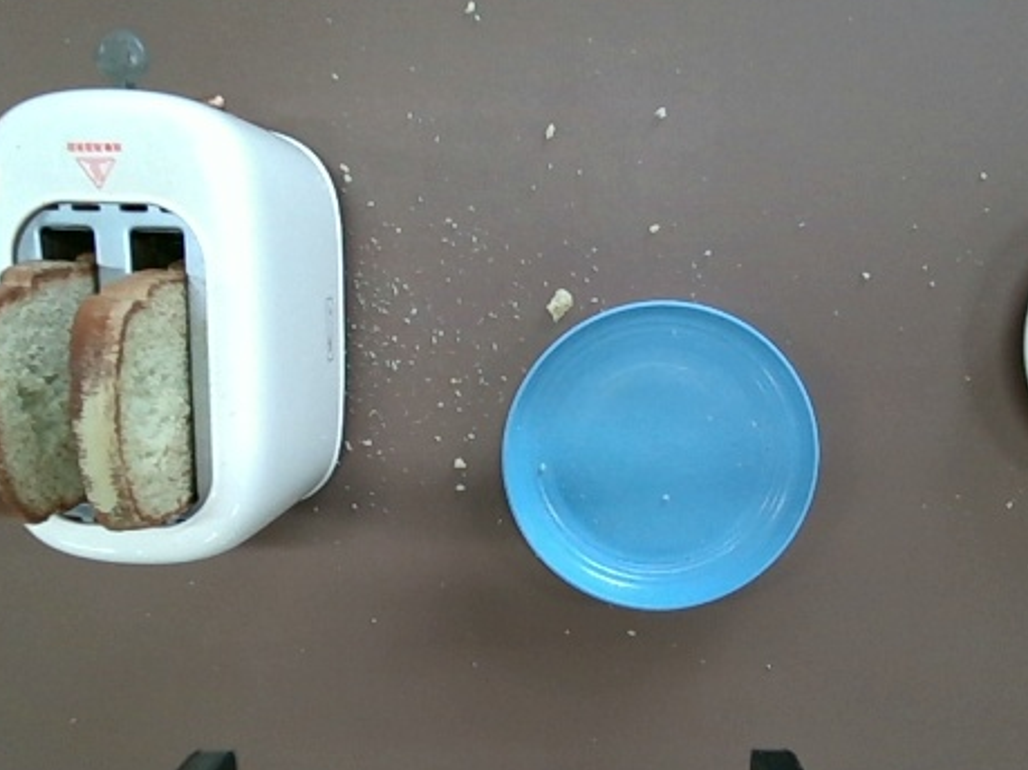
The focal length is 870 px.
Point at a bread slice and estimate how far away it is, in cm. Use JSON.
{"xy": [10, 330], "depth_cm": 34.3}
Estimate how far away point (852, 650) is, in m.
0.59
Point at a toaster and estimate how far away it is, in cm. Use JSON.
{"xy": [128, 175], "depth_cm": 38.2}
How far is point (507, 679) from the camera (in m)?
0.60
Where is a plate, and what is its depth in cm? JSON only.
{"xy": [661, 430], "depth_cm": 55.7}
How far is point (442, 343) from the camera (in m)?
0.56
